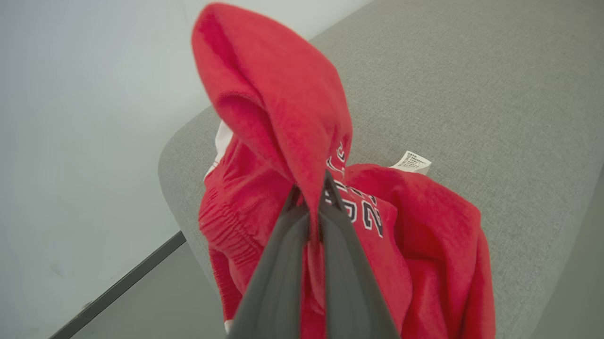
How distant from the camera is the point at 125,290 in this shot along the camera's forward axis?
1.740 feet

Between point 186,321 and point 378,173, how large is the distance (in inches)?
20.61

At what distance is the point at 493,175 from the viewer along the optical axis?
0.785 feet

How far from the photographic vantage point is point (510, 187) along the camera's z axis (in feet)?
0.76

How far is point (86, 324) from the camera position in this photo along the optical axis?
0.50 meters

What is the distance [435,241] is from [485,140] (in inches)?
7.02

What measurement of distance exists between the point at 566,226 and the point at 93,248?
82.1cm

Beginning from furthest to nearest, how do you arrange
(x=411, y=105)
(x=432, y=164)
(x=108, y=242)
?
1. (x=108, y=242)
2. (x=411, y=105)
3. (x=432, y=164)

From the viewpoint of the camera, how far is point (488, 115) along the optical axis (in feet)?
0.93

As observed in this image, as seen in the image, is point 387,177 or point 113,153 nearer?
point 387,177

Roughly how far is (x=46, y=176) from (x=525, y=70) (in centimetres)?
76.7

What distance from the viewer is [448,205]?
16.3cm

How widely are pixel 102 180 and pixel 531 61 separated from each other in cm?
76.3

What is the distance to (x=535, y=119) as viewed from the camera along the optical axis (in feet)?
0.89

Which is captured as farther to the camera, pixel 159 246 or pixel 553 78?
pixel 159 246

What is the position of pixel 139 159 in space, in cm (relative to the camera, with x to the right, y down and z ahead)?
(-34.3, -1.5, 49.3)

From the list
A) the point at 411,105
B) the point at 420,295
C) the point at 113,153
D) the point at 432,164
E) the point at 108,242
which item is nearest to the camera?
the point at 420,295

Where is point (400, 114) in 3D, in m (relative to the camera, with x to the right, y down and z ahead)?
(0.127, -0.068, 0.304)

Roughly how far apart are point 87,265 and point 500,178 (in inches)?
32.26

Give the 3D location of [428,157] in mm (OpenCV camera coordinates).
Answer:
(140, -10, 262)

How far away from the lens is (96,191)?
18.43 inches

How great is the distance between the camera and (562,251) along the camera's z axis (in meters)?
0.20

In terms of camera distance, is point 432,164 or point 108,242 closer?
point 432,164
